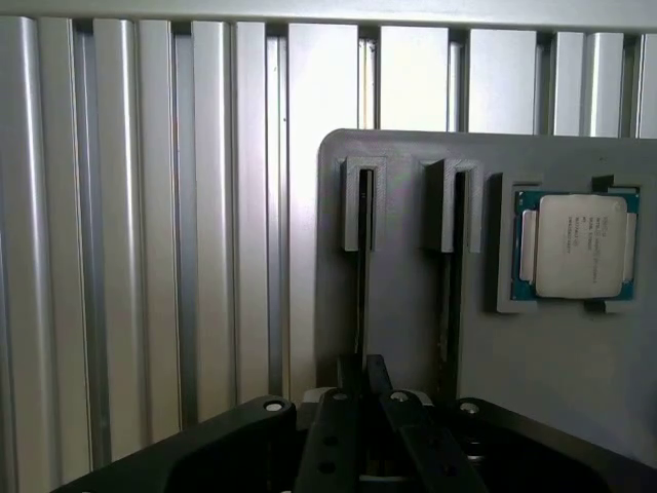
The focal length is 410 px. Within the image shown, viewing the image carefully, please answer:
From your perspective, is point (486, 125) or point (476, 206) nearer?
point (476, 206)

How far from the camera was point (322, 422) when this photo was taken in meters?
0.095

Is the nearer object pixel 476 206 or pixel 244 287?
pixel 476 206

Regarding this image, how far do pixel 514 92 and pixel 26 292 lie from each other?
0.230 meters

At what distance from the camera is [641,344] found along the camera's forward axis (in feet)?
0.593

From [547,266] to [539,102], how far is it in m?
0.077

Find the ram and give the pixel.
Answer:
(362, 270)

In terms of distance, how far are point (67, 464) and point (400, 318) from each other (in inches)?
6.31

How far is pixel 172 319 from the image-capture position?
0.176 m

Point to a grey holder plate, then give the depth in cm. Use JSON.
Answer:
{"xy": [399, 308], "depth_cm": 17.3}

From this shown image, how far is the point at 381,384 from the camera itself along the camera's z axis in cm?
12.5

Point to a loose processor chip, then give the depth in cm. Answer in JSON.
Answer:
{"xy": [575, 244], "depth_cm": 16.1}

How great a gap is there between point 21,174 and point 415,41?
177 millimetres

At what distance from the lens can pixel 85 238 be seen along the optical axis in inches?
6.81

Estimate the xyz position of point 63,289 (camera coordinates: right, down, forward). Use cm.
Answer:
(-11.4, 1.6, 17.2)

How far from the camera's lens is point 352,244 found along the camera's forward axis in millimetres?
149

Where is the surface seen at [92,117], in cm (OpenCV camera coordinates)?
(-10.0, -5.7, 17.1)

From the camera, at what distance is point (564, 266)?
16.2cm

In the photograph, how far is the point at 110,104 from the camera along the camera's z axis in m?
0.169
